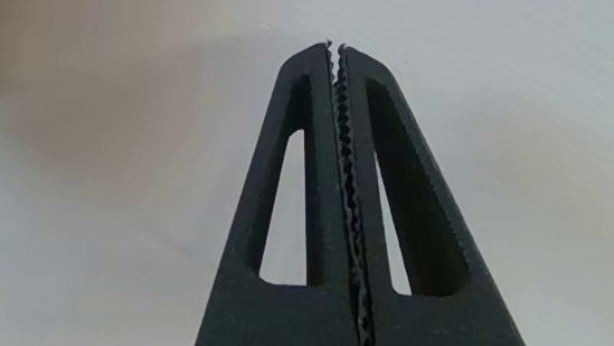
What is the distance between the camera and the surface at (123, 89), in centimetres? 18.1 cm
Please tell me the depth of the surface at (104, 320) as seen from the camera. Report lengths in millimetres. 241 mm
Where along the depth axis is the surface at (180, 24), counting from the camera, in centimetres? 15.9 cm
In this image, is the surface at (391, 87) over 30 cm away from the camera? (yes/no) no
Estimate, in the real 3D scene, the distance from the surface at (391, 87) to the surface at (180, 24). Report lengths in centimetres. 6.7 cm
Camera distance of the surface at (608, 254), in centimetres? 13.3 cm
